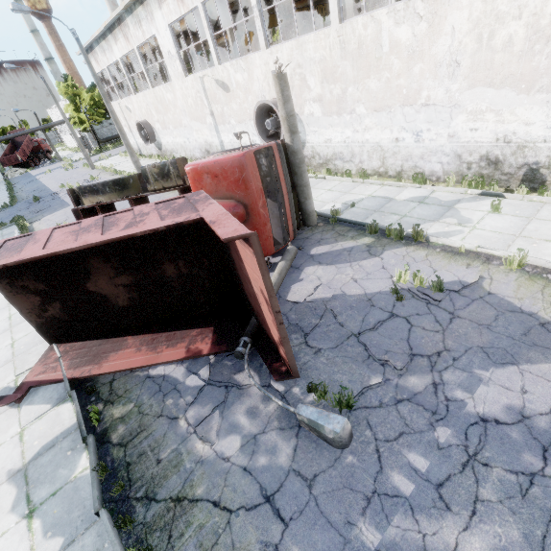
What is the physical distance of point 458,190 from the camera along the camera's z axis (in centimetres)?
1016

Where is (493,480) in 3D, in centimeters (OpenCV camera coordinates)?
(275, 259, 387)

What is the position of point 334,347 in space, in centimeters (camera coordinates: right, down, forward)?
(118, 144, 617)

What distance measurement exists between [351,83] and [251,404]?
466 inches

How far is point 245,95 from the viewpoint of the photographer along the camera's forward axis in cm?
1629

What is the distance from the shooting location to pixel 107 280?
7.15 meters

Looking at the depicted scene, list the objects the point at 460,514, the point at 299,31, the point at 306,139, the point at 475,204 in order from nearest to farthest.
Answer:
the point at 460,514 < the point at 475,204 < the point at 306,139 < the point at 299,31

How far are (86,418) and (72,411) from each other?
0.50 m

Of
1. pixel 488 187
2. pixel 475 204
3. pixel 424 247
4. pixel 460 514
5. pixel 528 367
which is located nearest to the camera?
pixel 460 514

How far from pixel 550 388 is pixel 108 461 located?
7191mm

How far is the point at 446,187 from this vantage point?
10389 mm

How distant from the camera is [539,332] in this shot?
539 cm

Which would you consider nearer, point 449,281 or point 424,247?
point 449,281

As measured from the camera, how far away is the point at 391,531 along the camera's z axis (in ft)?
12.1

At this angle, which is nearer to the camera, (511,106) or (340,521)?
(340,521)

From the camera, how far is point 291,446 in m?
4.77

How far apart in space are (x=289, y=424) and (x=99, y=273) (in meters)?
5.34

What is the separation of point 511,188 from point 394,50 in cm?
578

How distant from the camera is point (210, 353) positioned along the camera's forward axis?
262 inches

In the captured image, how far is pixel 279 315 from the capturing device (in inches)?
189

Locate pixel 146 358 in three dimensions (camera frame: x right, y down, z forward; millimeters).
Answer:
(-2948, 1902, 6975)

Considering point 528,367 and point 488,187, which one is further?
point 488,187

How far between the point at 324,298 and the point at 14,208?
30614mm
